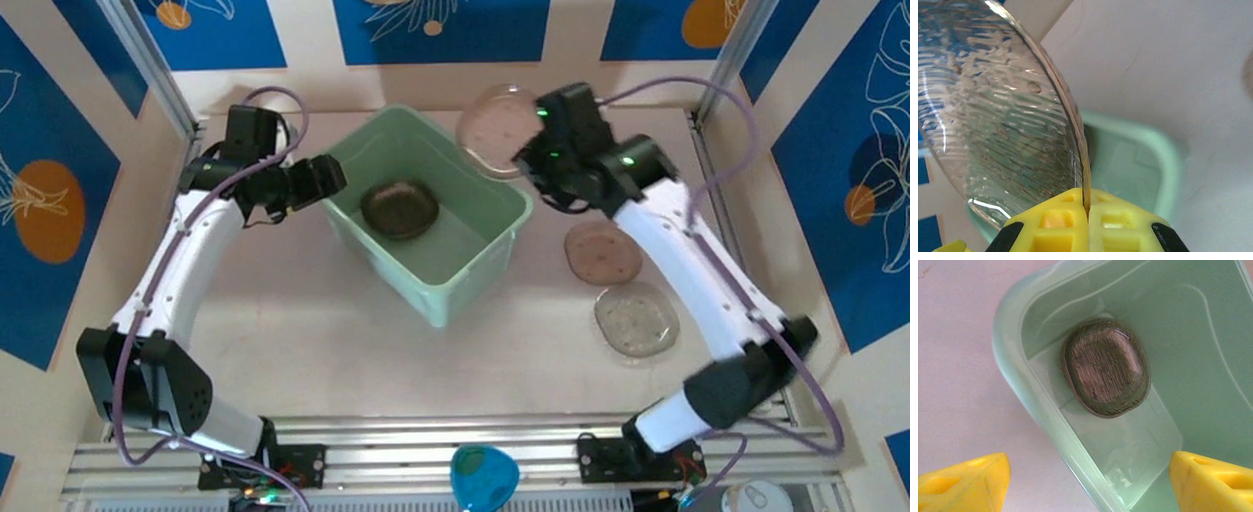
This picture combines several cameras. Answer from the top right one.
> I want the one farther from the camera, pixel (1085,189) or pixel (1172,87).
pixel (1172,87)
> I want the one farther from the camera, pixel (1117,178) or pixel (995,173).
pixel (1117,178)
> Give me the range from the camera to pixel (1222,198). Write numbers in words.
twelve inches
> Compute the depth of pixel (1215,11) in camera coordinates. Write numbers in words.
twelve inches
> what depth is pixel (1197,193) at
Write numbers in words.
thirteen inches
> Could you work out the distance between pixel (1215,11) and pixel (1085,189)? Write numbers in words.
fourteen inches
